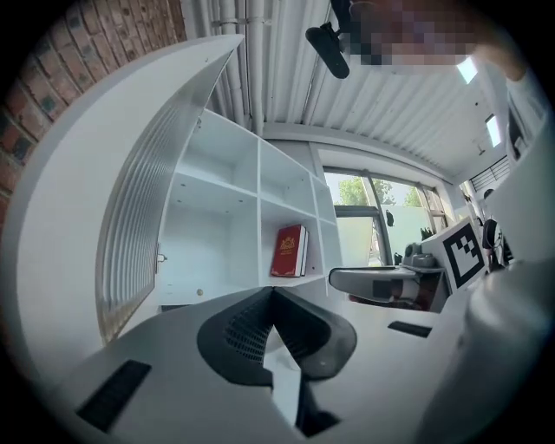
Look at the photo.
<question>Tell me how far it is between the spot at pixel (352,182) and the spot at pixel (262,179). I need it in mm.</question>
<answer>1650 millimetres</answer>
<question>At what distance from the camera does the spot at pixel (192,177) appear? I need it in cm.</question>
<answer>31.0 centimetres</answer>
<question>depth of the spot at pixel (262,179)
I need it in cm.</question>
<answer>84.9 centimetres</answer>
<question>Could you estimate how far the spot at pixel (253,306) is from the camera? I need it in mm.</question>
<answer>79 millimetres</answer>
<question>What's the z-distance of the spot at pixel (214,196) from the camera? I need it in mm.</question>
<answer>422 millimetres</answer>
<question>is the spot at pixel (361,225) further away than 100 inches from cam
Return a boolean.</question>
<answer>false</answer>
